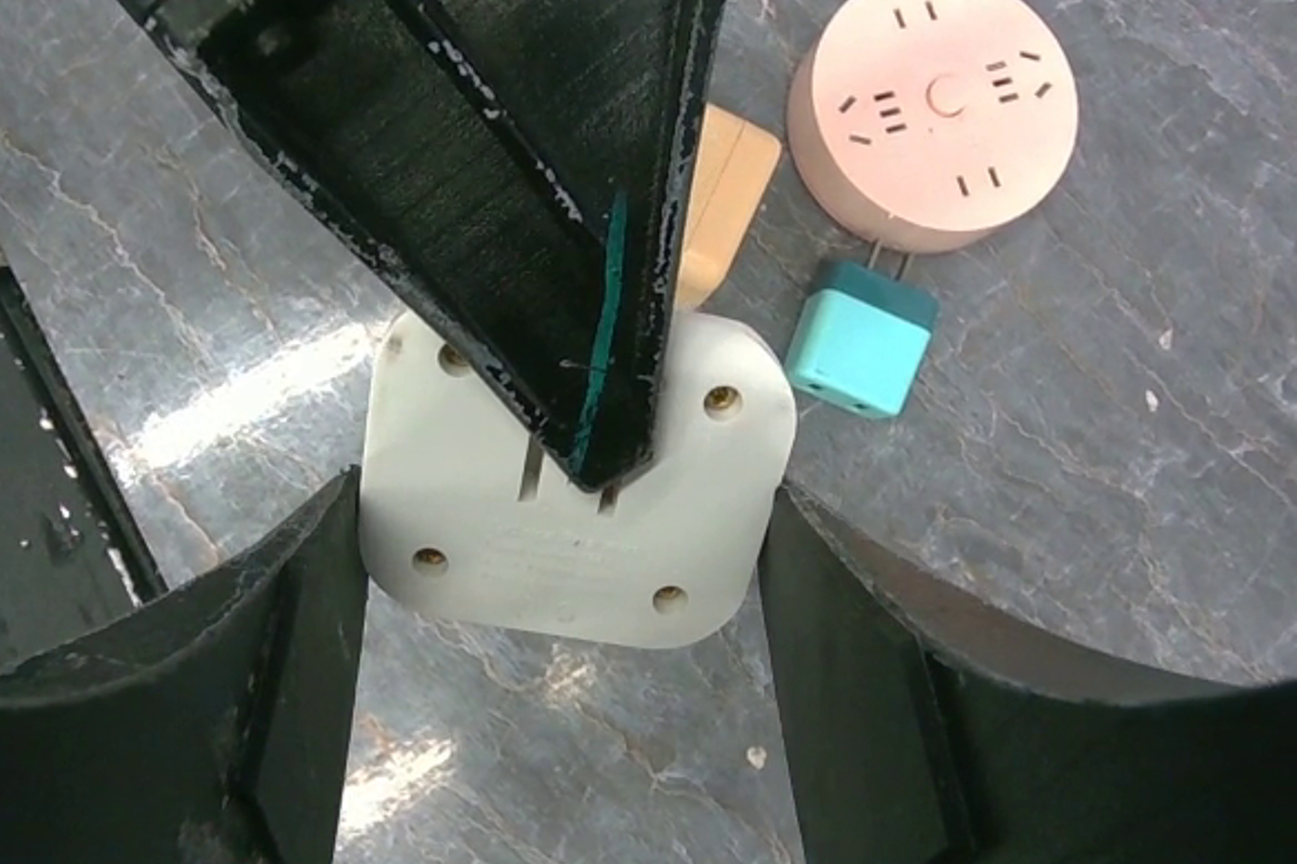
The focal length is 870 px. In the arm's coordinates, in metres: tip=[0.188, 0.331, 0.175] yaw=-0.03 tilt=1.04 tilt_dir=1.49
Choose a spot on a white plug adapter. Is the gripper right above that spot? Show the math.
White plug adapter: at (476, 527)
Spot straight below the gripper: (570, 501)
Offset right in the picture ≈ -0.016 m
Offset up in the picture ≈ -0.003 m
Picture right, in the arm's axes = (cos(yaw), sin(yaw)) = (cos(-0.03), sin(-0.03)) = (1.000, -0.030)
Picture up, in the arm's axes = (-sin(yaw), cos(yaw)) = (0.030, 1.000)
Move = offset right · picture right + offset up · picture up = -0.016 · (1.000, -0.030) + (-0.003) · (0.030, 1.000) = (-0.016, -0.003) m
Target = tip + move = (0.188, 0.331) + (-0.016, -0.003) = (0.172, 0.328) m
Length of the move = √((-0.016)² + (-0.003)²) = 0.016 m
Lined up (within 0.02 m)? 0.016 < 0.02, so yes
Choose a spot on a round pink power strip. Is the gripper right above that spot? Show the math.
Round pink power strip: at (933, 105)
Spot straight below the gripper: (570, 501)
Offset right in the picture ≈ 0.141 m
Offset up in the picture ≈ 0.144 m
Picture right, in the arm's axes = (cos(yaw), sin(yaw)) = (cos(-0.03), sin(-0.03)) = (1.000, -0.030)
Picture up, in the arm's axes = (-sin(yaw), cos(yaw)) = (0.030, 1.000)
Move = offset right · picture right + offset up · picture up = 0.141 · (1.000, -0.030) + 0.144 · (0.030, 1.000) = (0.145, 0.140) m
Target = tip + move = (0.188, 0.331) + (0.145, 0.140) = (0.333, 0.471) m
Length of the move = √(0.145² + 0.140²) = 0.202 m
Lined up (within 0.02 m)? 0.202 ≥ 0.02, so no
